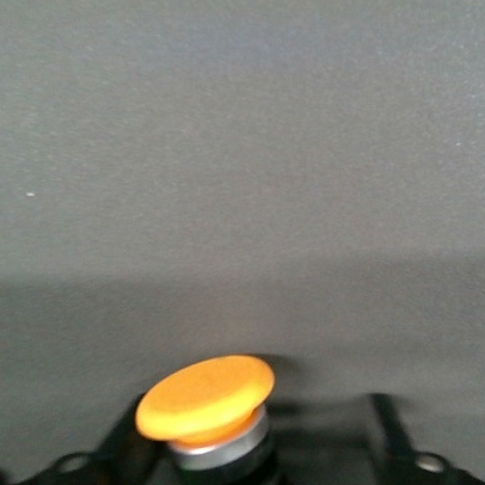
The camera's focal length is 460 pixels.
Before I go further, how long is the yellow-orange button at (197,406)?
(A) 10.4 centimetres
(B) 6.4 centimetres
(C) 4.0 centimetres
=> (C) 4.0 centimetres
Estimate the distance from the camera to the yellow-orange button at (197,406).
(A) 12.6 centimetres
(B) 8.1 centimetres
=> (A) 12.6 centimetres
